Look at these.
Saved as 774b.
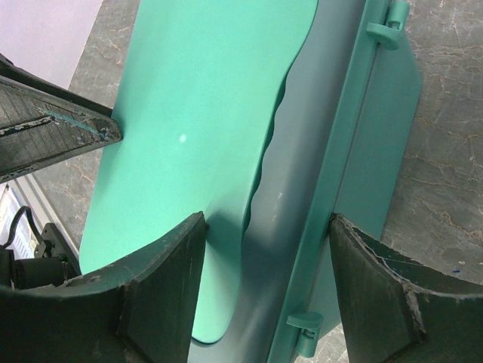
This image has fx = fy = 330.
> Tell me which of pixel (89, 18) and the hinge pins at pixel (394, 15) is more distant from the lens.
Pixel (89, 18), by depth.
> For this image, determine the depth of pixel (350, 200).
Looks like 161 millimeters.
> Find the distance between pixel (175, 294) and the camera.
I'd estimate 100 millimeters.
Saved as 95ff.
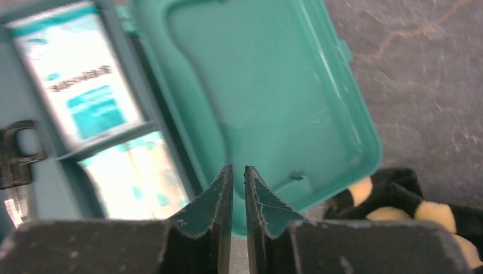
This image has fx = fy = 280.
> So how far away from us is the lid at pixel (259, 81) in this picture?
About 256 millimeters.
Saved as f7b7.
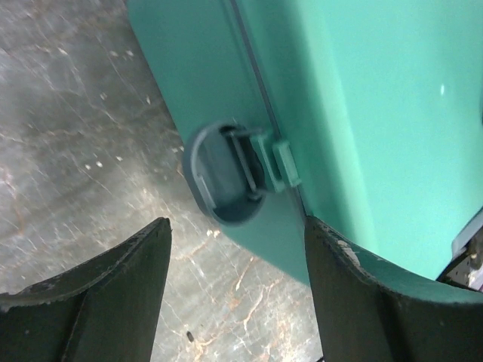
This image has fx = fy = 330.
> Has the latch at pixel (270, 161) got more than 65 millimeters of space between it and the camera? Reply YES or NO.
YES.
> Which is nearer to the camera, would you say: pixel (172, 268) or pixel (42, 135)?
Going with pixel (42, 135).
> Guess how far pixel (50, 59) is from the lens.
Estimated at 194 millimeters.
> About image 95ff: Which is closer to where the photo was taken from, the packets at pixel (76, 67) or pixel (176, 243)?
Pixel (176, 243) is closer to the camera.
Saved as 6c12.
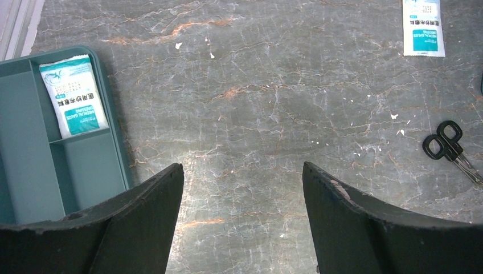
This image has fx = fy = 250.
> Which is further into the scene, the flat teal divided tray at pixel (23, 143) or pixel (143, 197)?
The flat teal divided tray at pixel (23, 143) is farther.
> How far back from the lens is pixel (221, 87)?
Somewhere near 332 millimeters.
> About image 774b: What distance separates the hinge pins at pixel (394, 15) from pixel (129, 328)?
Best guess: 151 millimeters.
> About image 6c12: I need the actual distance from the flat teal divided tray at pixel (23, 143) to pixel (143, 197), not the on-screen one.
I'd say 327 millimeters.
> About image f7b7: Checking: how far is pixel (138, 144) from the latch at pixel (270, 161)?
Close to 129 millimeters.
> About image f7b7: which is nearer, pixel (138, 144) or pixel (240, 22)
Pixel (240, 22) is closest.
